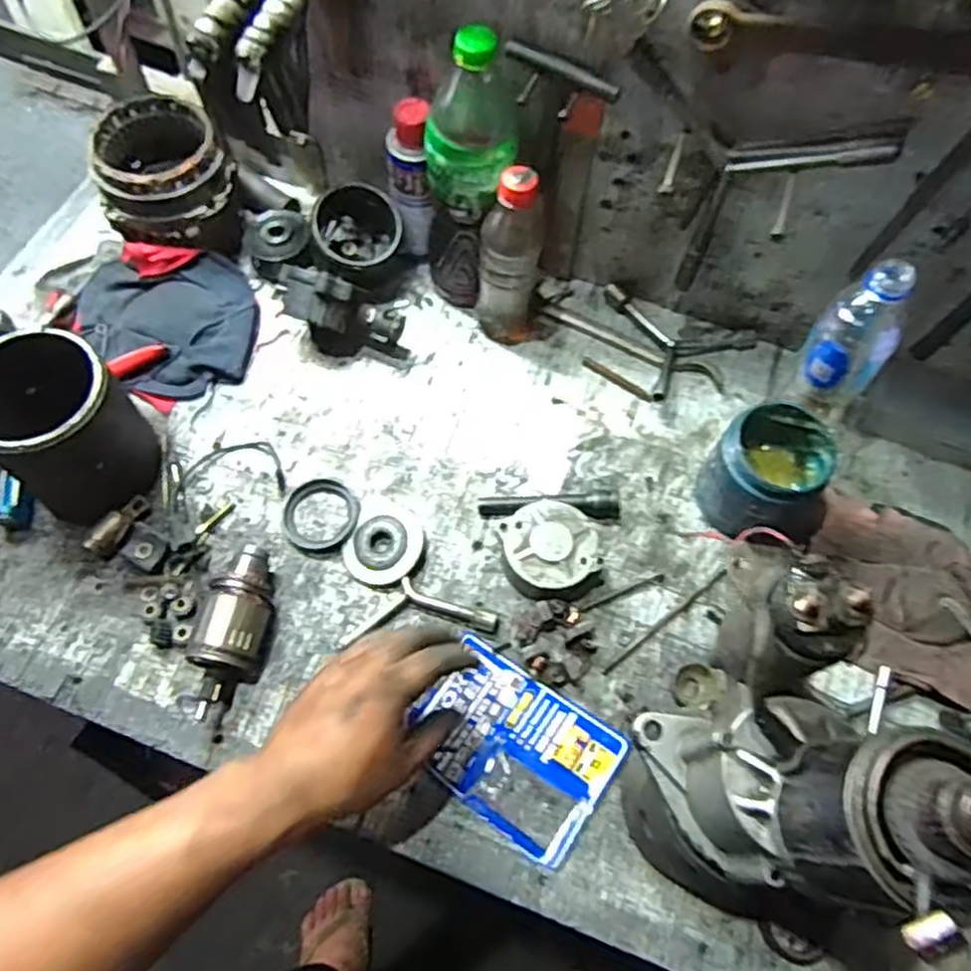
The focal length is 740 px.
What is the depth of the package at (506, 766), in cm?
59.4
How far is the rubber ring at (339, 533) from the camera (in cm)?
66.7
